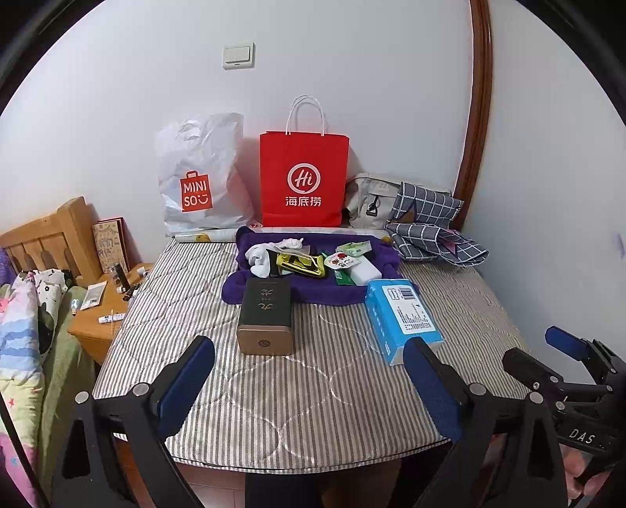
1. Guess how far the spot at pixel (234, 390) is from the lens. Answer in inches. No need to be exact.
Roughly 12 inches
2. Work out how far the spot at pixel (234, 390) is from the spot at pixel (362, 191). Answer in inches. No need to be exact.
Roughly 23 inches
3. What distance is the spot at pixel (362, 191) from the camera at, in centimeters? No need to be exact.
Roughly 65 centimeters
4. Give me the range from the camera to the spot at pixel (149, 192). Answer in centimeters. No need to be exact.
Roughly 66 centimeters
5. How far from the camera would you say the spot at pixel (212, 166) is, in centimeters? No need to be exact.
Roughly 51 centimeters
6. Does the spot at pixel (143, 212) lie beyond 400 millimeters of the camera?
Yep
